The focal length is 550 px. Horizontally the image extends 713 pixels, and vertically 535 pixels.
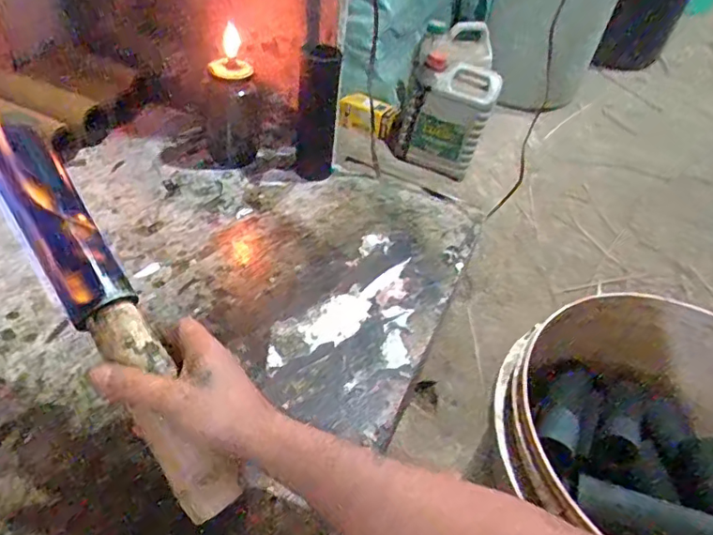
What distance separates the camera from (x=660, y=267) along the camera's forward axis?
1297 millimetres

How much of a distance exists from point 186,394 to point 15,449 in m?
0.187

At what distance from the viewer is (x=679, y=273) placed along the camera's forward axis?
129.2 centimetres

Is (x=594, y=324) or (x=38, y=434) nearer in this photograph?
(x=38, y=434)

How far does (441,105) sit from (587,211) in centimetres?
46.8

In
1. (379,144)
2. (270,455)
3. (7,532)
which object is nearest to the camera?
(270,455)

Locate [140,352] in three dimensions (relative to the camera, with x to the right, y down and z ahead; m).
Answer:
(-0.160, 0.063, 0.404)

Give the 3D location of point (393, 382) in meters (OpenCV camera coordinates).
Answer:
(0.037, 0.114, 0.541)

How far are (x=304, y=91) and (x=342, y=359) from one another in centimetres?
39.3

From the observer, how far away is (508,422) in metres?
0.606

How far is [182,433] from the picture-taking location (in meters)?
0.395

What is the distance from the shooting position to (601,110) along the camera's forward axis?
1344 millimetres

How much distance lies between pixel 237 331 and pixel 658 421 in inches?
21.97

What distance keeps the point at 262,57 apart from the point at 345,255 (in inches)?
12.03

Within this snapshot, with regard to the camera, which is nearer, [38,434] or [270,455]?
[270,455]

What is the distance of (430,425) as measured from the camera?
1.119m

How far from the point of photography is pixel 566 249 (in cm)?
128.3

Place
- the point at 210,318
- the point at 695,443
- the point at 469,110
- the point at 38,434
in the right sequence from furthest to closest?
the point at 469,110
the point at 695,443
the point at 210,318
the point at 38,434

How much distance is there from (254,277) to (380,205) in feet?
0.756

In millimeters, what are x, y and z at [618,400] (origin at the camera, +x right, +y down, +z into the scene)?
(354, 179, 735)

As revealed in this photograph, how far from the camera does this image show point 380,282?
2.113 ft

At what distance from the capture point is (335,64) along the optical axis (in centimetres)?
71.3
